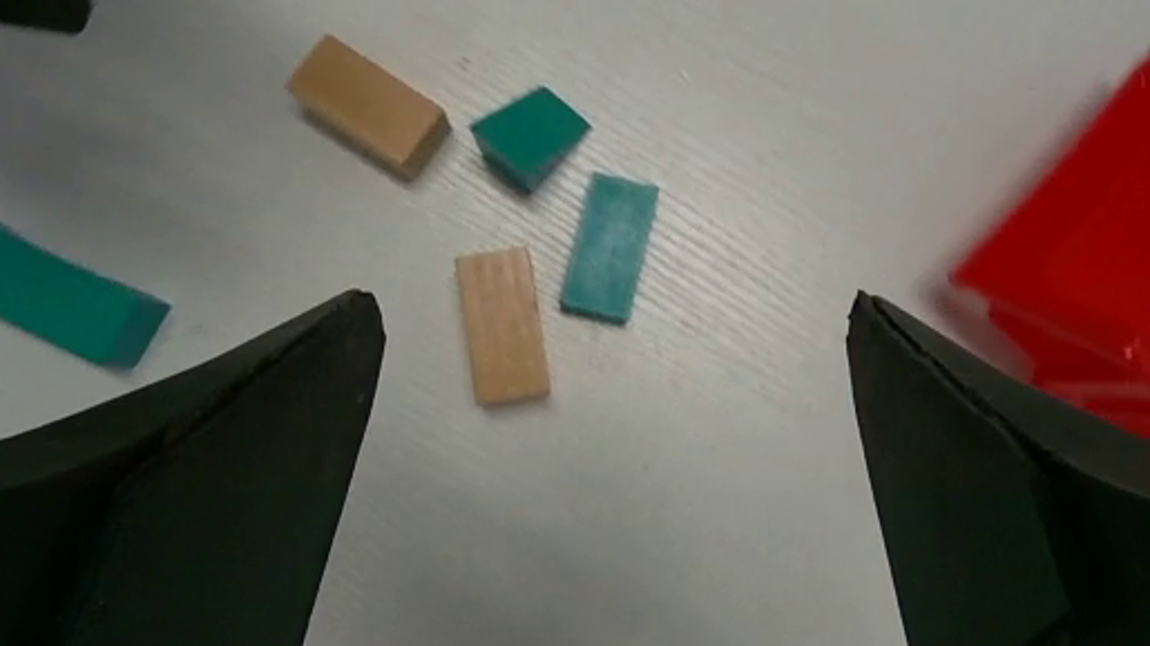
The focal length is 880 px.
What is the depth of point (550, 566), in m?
0.302
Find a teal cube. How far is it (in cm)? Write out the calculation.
Location: (528, 137)
Edges: (503, 108), (556, 161)
Size in pixels = sqrt((556 - 503)**2 + (161 - 108)**2) = 75 px
Real size ~ 2.7 cm
Depth = focal length * real size / size in pixels = 880 * 2.7 / 75 = 31.7 cm
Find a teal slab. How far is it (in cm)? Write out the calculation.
Location: (92, 316)
Edges: (18, 328), (53, 255)
Size in pixels = sqrt((53 - 18)**2 + (328 - 255)**2) = 81 px
Real size ~ 2.5 cm
Depth = focal length * real size / size in pixels = 880 * 2.5 / 81 = 27.2 cm
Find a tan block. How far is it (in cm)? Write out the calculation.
Location: (499, 307)
Edges: (492, 253), (514, 401)
Size in pixels = sqrt((514 - 492)**2 + (401 - 253)**2) = 150 px
Real size ~ 5.0 cm
Depth = focal length * real size / size in pixels = 880 * 5.0 / 150 = 29.3 cm
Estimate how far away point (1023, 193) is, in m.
0.339
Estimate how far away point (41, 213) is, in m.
0.310
